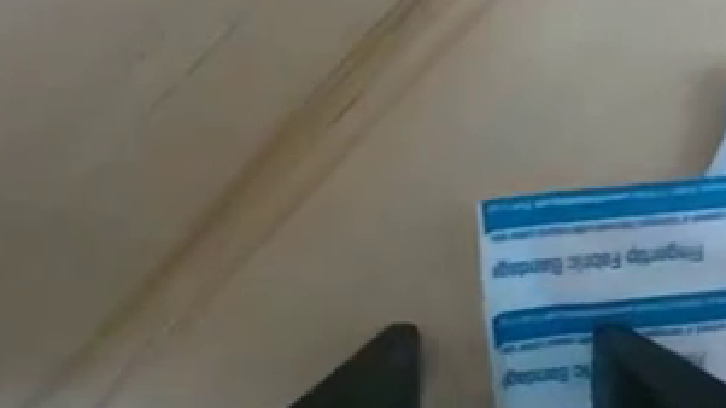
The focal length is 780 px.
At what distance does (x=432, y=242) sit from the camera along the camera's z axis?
113 mm

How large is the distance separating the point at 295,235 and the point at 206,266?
13mm

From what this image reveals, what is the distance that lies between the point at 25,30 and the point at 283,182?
0.037 m

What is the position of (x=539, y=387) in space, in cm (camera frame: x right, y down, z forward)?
(2.6, 2.7, 11.4)

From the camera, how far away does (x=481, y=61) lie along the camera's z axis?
0.356ft

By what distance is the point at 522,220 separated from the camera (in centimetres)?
11.1

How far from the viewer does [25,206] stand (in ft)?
0.348

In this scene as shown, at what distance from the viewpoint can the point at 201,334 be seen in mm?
113

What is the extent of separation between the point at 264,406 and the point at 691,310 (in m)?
0.065

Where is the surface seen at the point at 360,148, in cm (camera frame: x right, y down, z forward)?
(0.0, -0.8, 10.9)

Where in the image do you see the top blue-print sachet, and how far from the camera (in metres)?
[693,293], 0.112 metres

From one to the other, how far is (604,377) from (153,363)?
62 mm

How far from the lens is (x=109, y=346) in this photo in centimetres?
11.1

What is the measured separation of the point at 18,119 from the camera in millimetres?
104

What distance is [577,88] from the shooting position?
11.1cm
